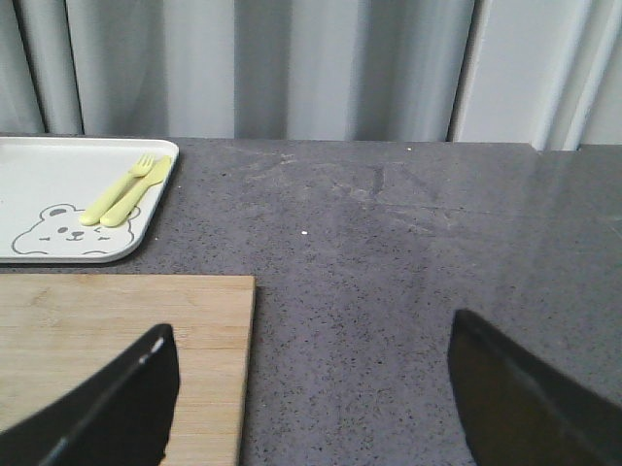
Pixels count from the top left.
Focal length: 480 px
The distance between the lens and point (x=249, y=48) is 66 cm.
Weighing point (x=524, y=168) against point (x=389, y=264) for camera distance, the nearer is point (x=389, y=264).
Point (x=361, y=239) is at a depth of 50 cm.
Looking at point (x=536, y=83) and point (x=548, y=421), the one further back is point (x=536, y=83).
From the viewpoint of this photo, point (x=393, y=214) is 55 cm away.
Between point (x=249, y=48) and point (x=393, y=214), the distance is 31 cm.
